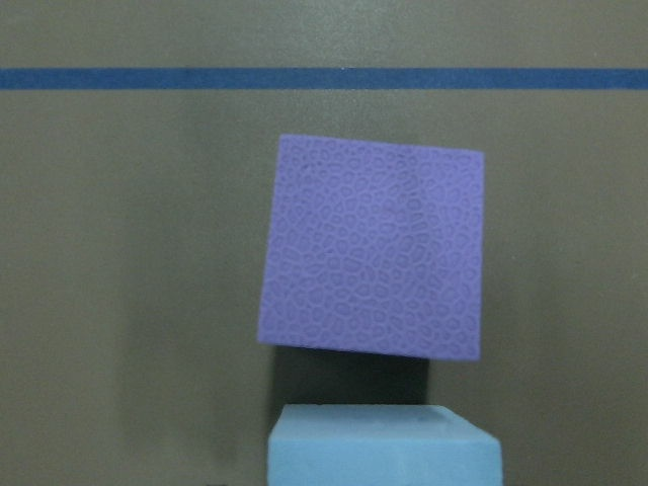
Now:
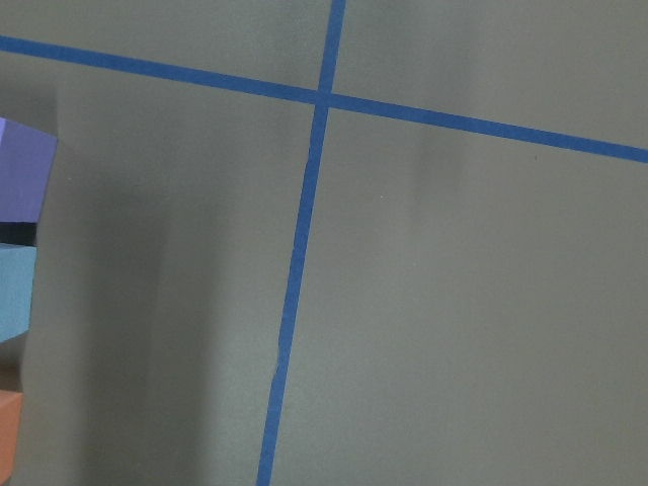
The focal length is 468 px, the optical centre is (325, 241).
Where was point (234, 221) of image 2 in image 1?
out of view
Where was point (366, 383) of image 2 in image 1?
out of view
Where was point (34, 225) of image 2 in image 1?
[423, 356]
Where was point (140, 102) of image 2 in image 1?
[549, 130]
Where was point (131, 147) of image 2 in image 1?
[551, 200]
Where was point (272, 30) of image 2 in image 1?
out of view
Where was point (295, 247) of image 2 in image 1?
out of view
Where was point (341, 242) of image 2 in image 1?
out of view
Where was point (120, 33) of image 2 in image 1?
[497, 37]
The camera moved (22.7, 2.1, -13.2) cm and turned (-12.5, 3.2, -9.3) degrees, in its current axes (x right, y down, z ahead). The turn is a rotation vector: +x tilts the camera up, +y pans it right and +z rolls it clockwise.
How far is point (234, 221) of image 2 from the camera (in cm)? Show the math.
Match in image 1: out of view, so can't triangulate
Depth ≈ 33.7 cm
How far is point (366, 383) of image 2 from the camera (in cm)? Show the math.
Match in image 1: out of view, so can't triangulate
Depth ≈ 35.0 cm
